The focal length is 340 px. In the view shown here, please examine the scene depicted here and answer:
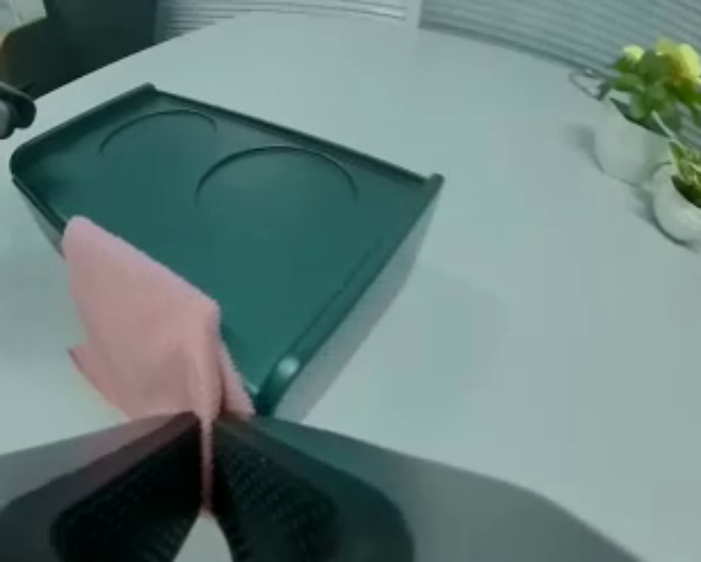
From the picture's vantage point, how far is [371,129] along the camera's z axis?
14.07 inches

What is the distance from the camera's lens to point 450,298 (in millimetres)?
235

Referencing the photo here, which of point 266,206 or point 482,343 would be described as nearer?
point 266,206

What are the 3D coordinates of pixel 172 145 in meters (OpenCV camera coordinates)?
(-0.107, -0.086, 0.184)

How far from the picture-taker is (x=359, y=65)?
488 mm

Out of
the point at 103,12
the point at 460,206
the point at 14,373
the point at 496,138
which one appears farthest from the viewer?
the point at 103,12

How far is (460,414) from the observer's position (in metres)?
0.189

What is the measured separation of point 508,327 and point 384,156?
7.35 inches

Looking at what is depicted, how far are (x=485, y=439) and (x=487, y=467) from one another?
14 mm

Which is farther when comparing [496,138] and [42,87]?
[42,87]

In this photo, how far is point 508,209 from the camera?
30.3cm

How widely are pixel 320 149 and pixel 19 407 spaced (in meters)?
0.233

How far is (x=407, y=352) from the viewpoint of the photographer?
0.675 feet

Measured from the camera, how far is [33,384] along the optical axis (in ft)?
0.457

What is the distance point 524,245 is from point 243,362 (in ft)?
0.801

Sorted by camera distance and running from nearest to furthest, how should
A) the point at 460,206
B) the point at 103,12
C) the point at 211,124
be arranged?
the point at 211,124 → the point at 460,206 → the point at 103,12

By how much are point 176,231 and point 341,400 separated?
0.390ft

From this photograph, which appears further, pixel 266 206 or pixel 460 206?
pixel 460 206

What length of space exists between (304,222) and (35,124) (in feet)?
1.550

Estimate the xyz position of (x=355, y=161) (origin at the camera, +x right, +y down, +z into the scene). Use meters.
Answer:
(0.005, -0.066, 0.190)

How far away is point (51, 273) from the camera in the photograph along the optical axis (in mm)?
184

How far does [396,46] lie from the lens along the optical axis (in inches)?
22.54

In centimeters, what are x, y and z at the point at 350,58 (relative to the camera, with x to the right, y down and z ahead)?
(2.2, -35.8, 51.2)
